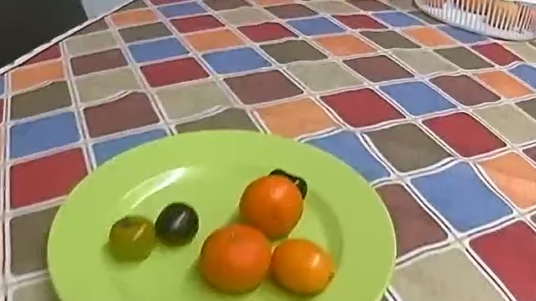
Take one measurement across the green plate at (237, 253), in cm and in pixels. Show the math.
Physical size ≈ 21.5 cm
Endpoints: (46, 253), (396, 253)
Apparent size = 396 - 46 = 350 px
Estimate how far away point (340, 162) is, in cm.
36.2
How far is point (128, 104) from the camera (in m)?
0.492
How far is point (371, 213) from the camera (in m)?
0.321
